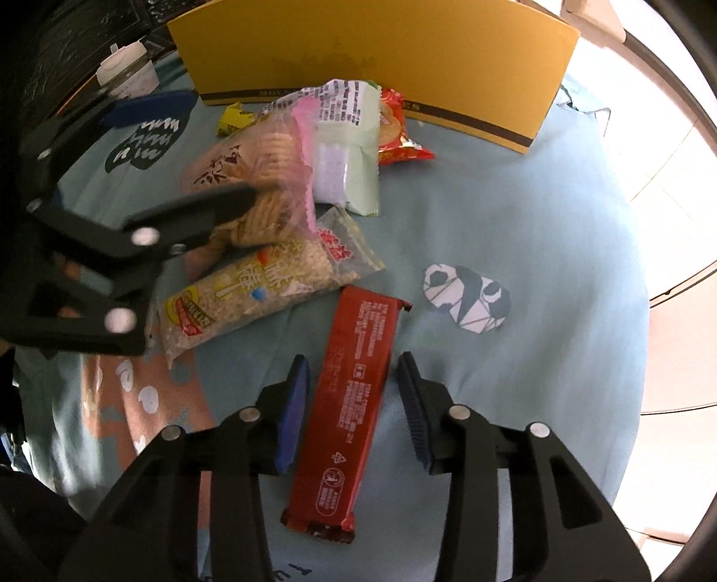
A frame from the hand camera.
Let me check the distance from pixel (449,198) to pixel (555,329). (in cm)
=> about 9.8 cm
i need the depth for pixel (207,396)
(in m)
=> about 0.120 m
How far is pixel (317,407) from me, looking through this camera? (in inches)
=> about 4.1 in
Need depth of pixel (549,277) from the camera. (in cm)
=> about 13.1 cm
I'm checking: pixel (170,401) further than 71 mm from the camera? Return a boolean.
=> true
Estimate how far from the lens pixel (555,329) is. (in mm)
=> about 120 mm
